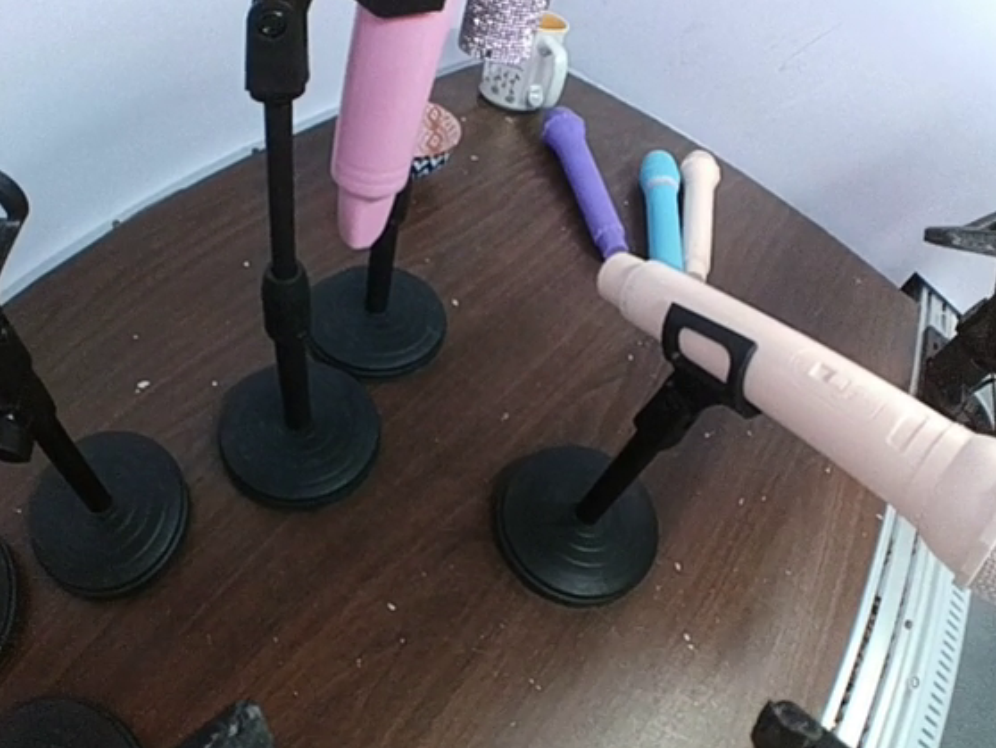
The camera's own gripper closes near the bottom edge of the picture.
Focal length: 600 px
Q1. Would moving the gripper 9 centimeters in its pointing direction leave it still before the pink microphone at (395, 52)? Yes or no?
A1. Yes.

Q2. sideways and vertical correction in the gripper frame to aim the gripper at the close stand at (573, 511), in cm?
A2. 3.8 centimeters to the right, 11.7 centimeters down.

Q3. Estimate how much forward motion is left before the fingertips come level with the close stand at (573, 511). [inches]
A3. Approximately 10.4 inches.

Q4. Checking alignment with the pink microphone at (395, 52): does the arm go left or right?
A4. Left.

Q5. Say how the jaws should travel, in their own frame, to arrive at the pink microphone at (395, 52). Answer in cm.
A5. 4.0 centimeters to the left, 13.0 centimeters up, 14.0 centimeters forward.

